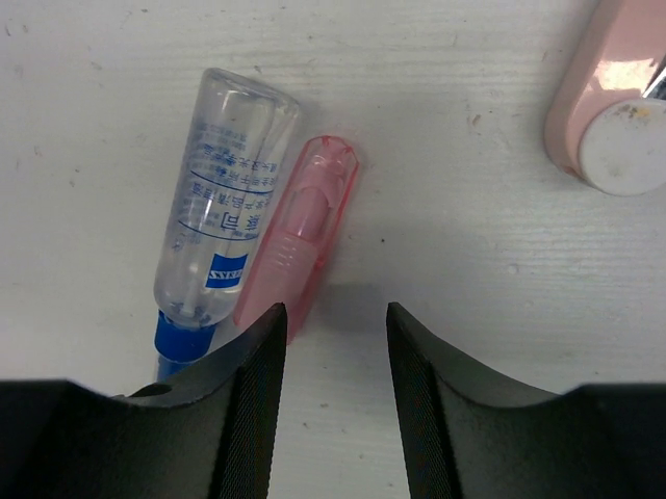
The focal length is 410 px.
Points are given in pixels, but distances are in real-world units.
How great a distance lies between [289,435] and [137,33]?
0.586ft

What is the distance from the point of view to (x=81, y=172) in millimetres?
167

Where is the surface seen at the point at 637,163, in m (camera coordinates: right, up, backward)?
(0.079, 0.025, -0.108)

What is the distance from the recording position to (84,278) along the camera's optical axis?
18.5 centimetres

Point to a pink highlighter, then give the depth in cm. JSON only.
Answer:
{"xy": [302, 234], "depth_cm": 14.6}

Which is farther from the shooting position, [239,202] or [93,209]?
[93,209]

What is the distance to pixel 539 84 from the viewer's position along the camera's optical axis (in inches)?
5.07

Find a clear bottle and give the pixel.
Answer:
(224, 218)

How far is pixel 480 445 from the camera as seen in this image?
0.053m

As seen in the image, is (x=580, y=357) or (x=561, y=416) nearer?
(x=561, y=416)

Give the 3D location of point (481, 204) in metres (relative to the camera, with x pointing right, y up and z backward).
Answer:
(0.049, 0.018, -0.144)

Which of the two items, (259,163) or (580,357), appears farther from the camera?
(580,357)

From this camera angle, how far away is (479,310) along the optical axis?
0.157 meters

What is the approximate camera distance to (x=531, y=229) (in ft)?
0.472

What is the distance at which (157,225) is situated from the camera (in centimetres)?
16.9

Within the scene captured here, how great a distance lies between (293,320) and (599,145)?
11.6 centimetres

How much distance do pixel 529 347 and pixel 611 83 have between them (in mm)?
97

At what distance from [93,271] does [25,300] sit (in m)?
0.045

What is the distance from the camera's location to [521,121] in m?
0.133
